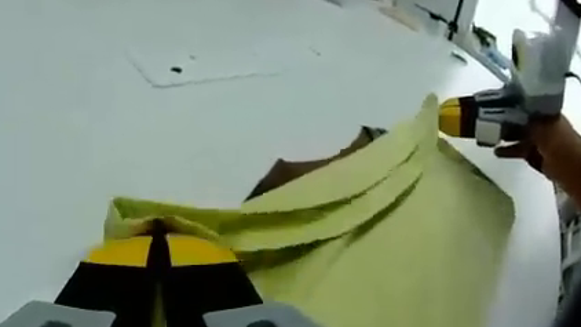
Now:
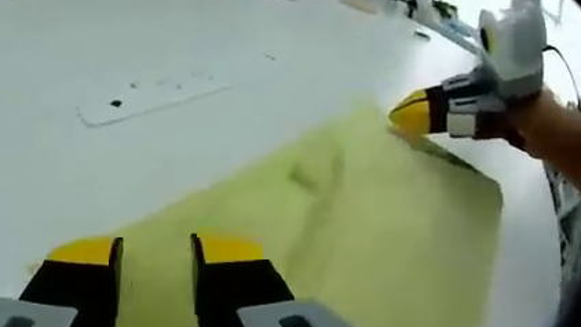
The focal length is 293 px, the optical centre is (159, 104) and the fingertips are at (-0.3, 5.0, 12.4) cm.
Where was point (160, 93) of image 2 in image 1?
[217, 67]
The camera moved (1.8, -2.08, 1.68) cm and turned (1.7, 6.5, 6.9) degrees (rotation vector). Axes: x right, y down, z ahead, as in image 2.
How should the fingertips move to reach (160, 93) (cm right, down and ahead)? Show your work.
Same point in image 1: (217, 67)
Lens distortion: small
Corrected for the turn = (217, 67) rotated by (-1.7, -6.5, -6.9) degrees = (179, 72)
Shift in y = 72 - 93 = -21 px
Pixels from centre = 72 - 104 = -32 px
Depth = (focal length * move down - pixels from centre * move ahead) / shift = (293 * (-2.08) - (-32) * 1.68) / (-21) = (-609.44 - (-53.76)) / (-21) = -555.68 / (-21) = 26.5 cm
Right of the camera = (x - centre x) * depth / focal length = (160 - 159) * 26.5 / 293 = 0.1 cm
Down from the camera = (y - centre y) * depth / focal length = (93 - 104) * 26.5 / 293 = -1.0 cm
From the fingertips = (right, down, depth) - fingertips = (0.1, -1.0, 26.5) - (-0.3, 5.0, 12.4) = (0.4, -6.0, 14.1) cm
If I closed now, would that point be between the fingertips? no
